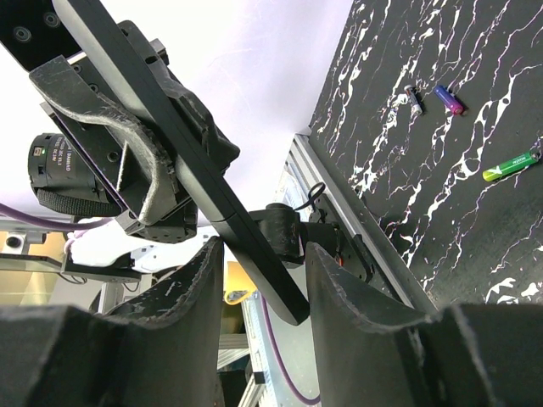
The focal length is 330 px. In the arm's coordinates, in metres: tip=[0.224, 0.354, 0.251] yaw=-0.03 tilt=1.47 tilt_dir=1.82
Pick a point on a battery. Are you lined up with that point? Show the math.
Battery: at (530, 157)
Where the gripper would land if lowered straight down: right of the picture
Offset right in the picture ≈ -0.005 m
Offset up in the picture ≈ 0.099 m
Picture right, in the arm's axes = (cos(yaw), sin(yaw)) = (cos(-0.03), sin(-0.03)) = (1.000, -0.030)
Picture up, in the arm's axes = (-sin(yaw), cos(yaw)) = (0.030, 1.000)
Move = offset right · picture right + offset up · picture up = -0.005 · (1.000, -0.030) + 0.099 · (0.030, 1.000) = (-0.002, 0.099) m
New position = tip + move = (0.224, 0.354) + (-0.002, 0.099) = (0.222, 0.453) m
Length of the move = √((-0.002)² + 0.099²) = 0.099 m
Lined up (within 0.02 m)? 0.099 ≥ 0.02, so no
